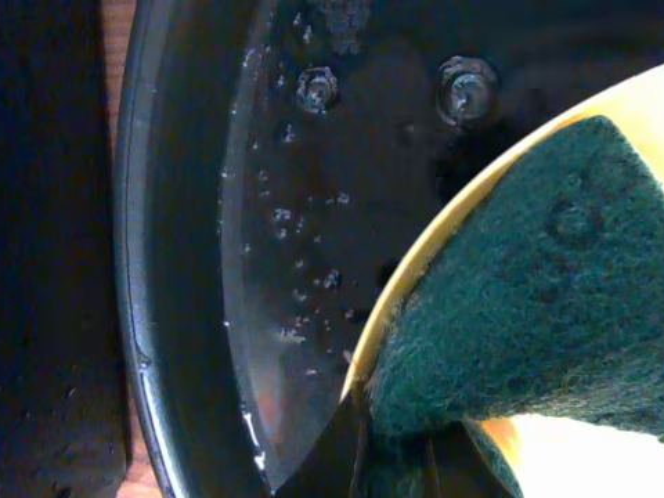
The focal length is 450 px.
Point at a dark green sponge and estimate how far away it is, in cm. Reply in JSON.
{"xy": [555, 324], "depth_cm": 8.4}
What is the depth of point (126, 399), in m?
0.13
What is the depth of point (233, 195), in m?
0.10
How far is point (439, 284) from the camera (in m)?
0.09
